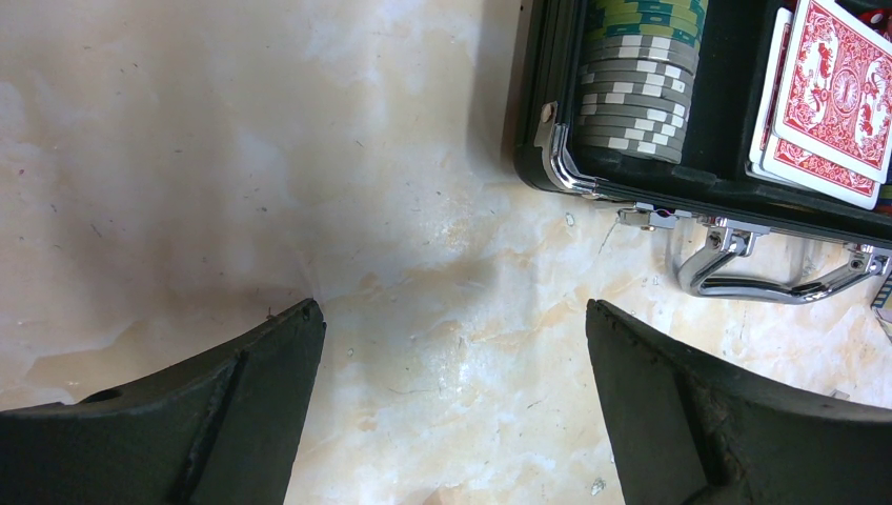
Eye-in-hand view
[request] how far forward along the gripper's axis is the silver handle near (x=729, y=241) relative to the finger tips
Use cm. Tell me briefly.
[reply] 4.1 cm more.
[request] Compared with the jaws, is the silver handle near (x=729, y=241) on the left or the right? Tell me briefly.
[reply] From what I can see, right.
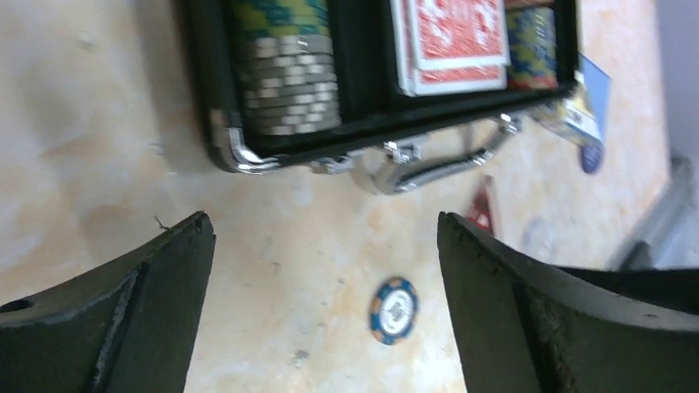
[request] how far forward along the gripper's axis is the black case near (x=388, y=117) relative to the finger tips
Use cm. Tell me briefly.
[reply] 7.0 cm more.
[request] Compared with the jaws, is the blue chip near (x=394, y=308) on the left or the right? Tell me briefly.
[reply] From what I can see, right.
